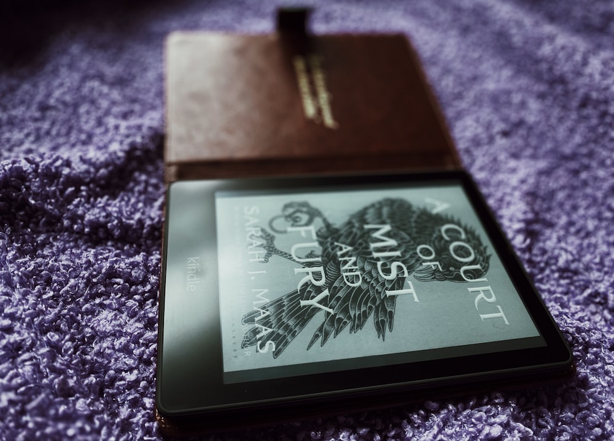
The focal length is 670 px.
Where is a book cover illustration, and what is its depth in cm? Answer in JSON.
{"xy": [358, 277], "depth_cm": 32.6}
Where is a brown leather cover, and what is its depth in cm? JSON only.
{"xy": [298, 106], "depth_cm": 41.5}
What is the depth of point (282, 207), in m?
0.353
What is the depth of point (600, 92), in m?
0.426
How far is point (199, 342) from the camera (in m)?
0.299
